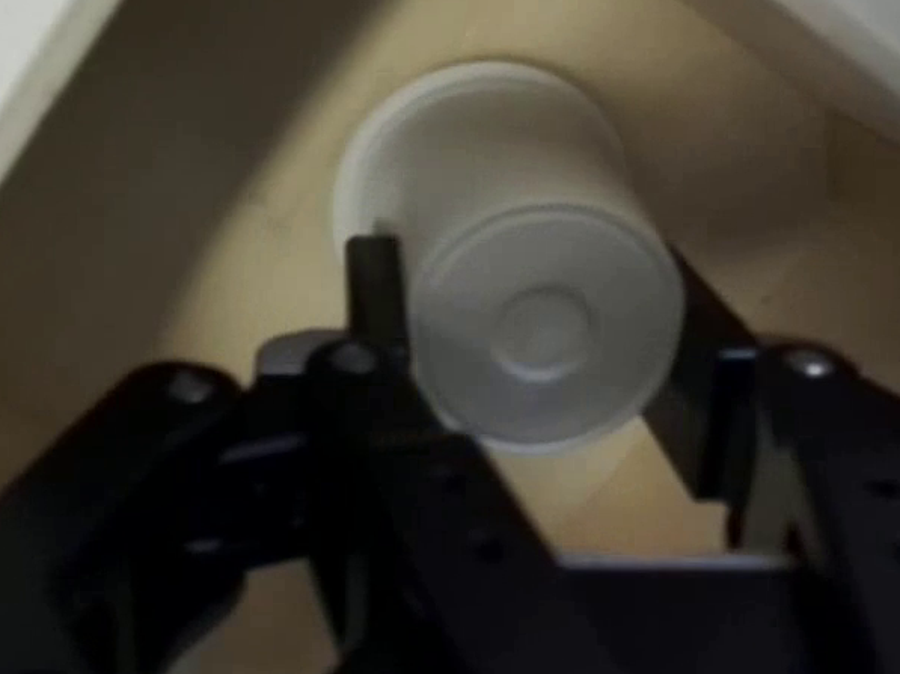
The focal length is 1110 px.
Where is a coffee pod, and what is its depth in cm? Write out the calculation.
Location: (487, 143)
Edge pixels: (415, 82), (616, 428)
Size in the image = √((616 - 415)² + (428 - 82)²) = 400 px
Real size ≈ 6.4 cm
Depth = focal length · real size / size in the image = 1110 · 6.4 / 400 = 17.8 cm
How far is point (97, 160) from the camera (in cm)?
18.3
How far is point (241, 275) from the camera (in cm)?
19.3
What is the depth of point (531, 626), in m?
0.077
